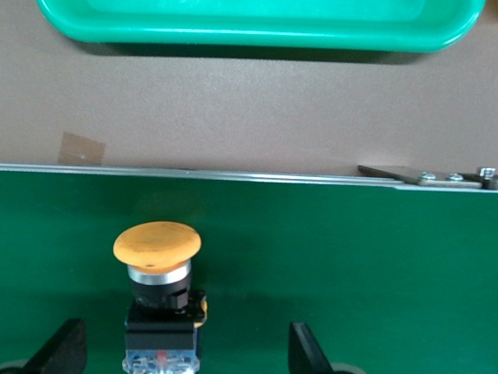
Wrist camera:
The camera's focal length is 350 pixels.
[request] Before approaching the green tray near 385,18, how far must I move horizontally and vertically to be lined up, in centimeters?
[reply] Move the gripper 11.9 centimeters right and 16.9 centimeters up.
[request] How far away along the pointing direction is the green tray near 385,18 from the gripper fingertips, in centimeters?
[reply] About 7.1 centimeters along the axis.
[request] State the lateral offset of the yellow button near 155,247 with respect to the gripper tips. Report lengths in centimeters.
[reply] It's 1.5 centimeters left.
